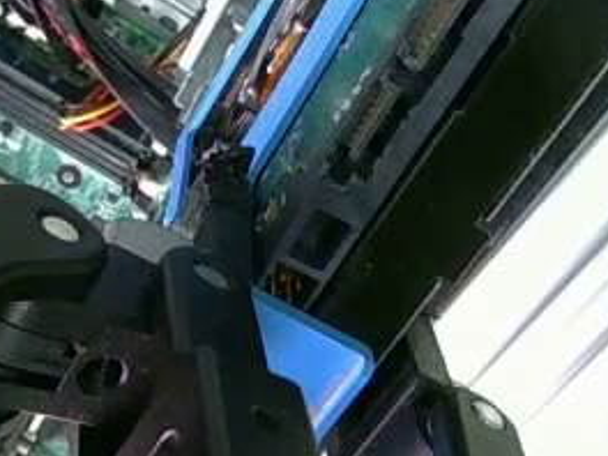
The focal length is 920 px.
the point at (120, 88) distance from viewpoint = 0.341 m
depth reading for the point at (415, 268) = 0.136 m
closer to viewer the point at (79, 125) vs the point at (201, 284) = the point at (201, 284)
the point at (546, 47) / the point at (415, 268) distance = 0.035 m
